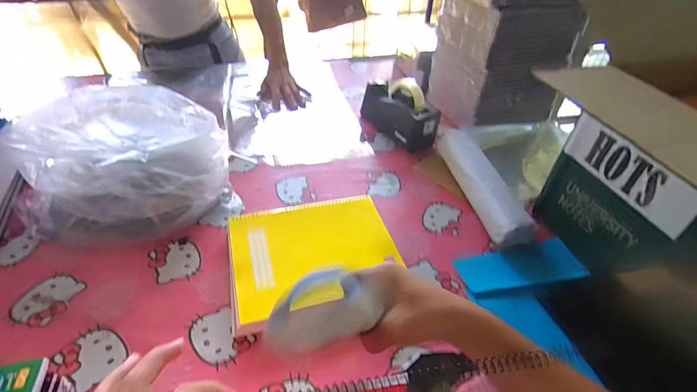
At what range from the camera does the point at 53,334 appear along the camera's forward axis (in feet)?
1.67

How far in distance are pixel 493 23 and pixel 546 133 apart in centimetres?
38.8

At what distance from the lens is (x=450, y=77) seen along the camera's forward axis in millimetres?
967

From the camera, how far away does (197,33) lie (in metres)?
1.16

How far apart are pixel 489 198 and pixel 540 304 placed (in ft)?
0.65

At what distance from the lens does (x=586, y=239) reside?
63.1 cm

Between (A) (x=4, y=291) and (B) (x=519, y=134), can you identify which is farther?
(B) (x=519, y=134)

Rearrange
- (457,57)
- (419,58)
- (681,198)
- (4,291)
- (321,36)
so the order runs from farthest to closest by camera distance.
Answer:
(321,36) → (419,58) → (457,57) → (4,291) → (681,198)

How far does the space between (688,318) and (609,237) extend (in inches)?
5.49

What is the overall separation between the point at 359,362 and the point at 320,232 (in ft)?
0.68

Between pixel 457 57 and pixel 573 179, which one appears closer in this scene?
pixel 573 179

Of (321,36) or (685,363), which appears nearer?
(685,363)

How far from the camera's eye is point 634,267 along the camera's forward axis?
1.848ft

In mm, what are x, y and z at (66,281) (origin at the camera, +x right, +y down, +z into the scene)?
(-421, 127, 569)

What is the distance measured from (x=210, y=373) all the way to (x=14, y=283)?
340 millimetres

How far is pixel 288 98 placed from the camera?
98.4cm

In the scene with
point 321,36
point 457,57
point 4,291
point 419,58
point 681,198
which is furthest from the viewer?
point 321,36

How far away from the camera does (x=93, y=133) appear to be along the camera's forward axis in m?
0.66

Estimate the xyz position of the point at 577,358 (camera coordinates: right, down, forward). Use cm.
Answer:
(31.1, 22.1, 51.9)

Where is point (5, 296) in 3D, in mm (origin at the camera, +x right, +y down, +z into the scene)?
(-487, 142, 542)

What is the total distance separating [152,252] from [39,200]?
0.23 metres

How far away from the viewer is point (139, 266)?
1.960ft

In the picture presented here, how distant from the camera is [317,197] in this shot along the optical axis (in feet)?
2.44
